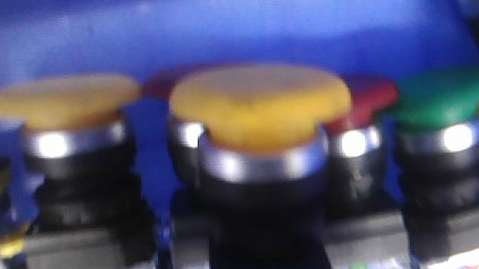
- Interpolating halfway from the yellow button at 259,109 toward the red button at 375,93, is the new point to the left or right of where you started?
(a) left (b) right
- (b)
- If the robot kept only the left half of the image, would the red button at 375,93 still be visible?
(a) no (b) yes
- (a)
